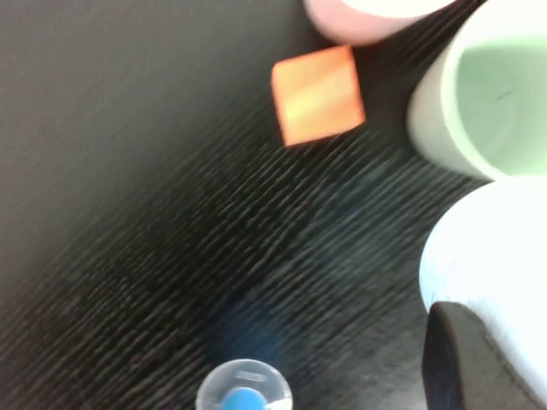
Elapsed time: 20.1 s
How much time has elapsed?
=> 20.1 seconds
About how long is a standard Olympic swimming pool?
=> An Olympic swimming pool is 50 metres long.
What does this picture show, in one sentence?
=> A close view of a dark, grained surface holding an orange block, a pale green cup, part of a pink rounded object and a clear item with a blue centre, with a white rounded shape and a dark piece at the right edge.
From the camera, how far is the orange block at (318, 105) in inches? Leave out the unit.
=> 11.0
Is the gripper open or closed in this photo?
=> It isn't clear from this view whether the gripper is open or closed.
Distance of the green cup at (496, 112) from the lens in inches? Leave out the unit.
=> 11.7
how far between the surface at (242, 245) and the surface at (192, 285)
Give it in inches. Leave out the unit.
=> 1.4
